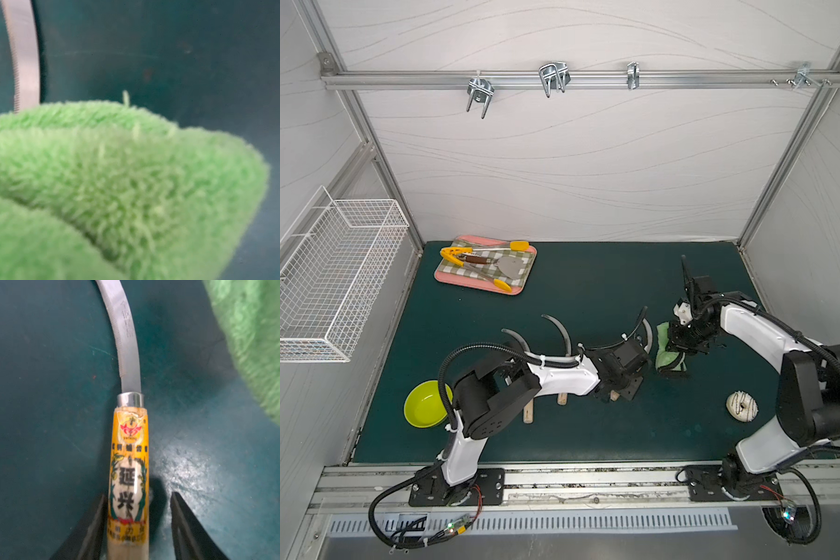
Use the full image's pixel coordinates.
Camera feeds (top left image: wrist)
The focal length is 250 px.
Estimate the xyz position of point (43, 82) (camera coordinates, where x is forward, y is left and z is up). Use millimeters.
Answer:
(129, 53, 30)

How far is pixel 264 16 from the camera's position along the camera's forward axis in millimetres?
125

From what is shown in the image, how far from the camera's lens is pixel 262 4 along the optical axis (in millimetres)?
124

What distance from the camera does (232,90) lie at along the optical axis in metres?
0.132

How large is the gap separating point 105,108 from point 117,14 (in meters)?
0.064

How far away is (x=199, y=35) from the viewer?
4.94 inches

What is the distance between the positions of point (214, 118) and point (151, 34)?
48mm

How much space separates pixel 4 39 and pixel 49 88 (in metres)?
0.035

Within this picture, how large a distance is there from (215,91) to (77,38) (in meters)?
0.070

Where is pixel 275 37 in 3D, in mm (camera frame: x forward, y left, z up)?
(127, -52, 39)

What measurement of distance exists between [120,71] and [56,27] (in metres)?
0.039

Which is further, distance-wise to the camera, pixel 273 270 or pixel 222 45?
pixel 273 270

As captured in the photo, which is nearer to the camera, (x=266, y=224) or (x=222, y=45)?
(x=222, y=45)

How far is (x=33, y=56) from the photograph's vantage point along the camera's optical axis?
12.2 cm

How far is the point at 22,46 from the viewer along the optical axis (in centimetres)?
12.1

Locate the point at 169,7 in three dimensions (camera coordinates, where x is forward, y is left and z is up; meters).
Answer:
(0.122, -0.011, 0.054)

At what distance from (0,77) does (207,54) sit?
10.6 cm

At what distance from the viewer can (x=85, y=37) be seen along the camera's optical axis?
0.124m

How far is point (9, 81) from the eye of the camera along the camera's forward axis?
128mm

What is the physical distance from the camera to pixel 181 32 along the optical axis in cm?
12.5
